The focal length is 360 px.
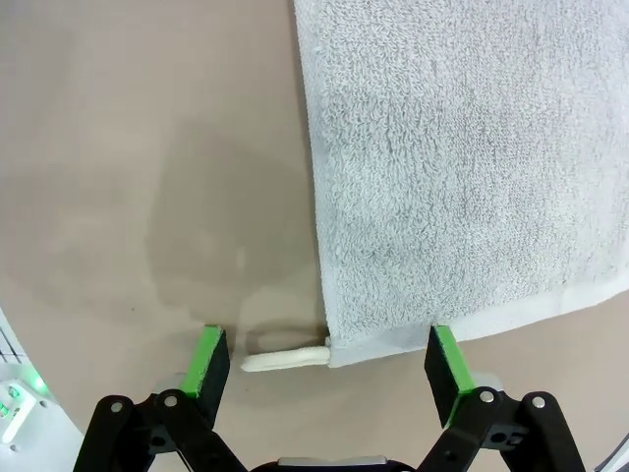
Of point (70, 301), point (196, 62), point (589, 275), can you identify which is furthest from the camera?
point (589, 275)

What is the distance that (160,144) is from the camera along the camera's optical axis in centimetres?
10.7

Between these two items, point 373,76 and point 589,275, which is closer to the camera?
point 373,76

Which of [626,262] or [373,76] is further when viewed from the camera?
[626,262]

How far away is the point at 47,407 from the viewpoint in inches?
12.14

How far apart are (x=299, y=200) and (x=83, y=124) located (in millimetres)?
81

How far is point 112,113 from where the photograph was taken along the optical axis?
0.101 meters

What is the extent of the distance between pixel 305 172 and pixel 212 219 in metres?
0.036

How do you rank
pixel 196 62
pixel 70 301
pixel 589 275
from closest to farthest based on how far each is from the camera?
pixel 196 62, pixel 70 301, pixel 589 275

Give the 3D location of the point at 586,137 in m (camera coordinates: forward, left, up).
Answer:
(0.120, -0.117, 0.045)

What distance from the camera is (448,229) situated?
0.429 feet

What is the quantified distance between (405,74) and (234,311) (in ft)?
0.349

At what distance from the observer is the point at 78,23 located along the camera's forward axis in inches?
3.36

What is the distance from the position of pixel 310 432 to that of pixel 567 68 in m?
0.212

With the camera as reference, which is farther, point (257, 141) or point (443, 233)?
point (443, 233)

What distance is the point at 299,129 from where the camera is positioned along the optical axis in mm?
111

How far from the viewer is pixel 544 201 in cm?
13.0

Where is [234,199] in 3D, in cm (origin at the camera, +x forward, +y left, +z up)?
(11.8, 2.7, 1.4)

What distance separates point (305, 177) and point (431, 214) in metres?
0.049

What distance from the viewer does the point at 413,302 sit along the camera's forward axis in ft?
0.470

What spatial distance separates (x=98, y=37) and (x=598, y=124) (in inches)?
7.84

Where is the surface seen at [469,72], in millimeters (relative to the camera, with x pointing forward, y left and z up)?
(107, -53, 58)

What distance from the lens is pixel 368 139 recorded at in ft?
0.374
